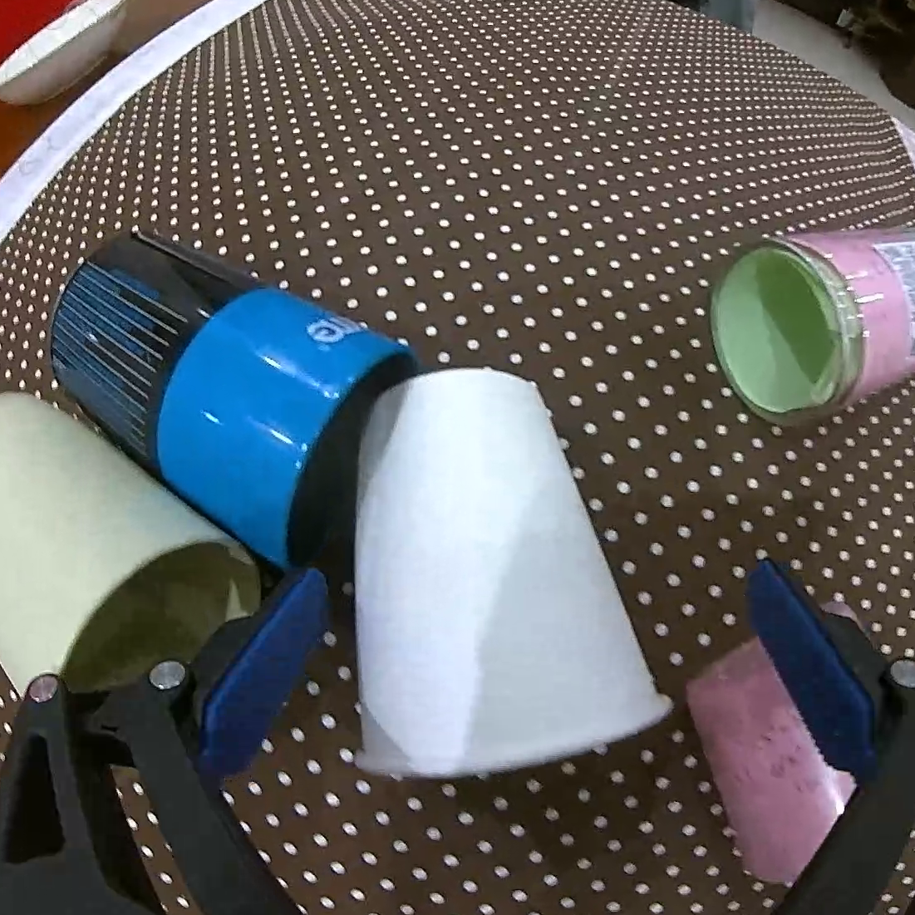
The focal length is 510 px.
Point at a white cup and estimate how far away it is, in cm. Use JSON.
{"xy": [500, 654], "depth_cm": 9.2}
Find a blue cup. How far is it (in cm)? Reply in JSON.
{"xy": [238, 391], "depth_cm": 10.2}
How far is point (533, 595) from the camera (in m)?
0.101
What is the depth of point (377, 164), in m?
0.221
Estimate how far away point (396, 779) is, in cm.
12.8
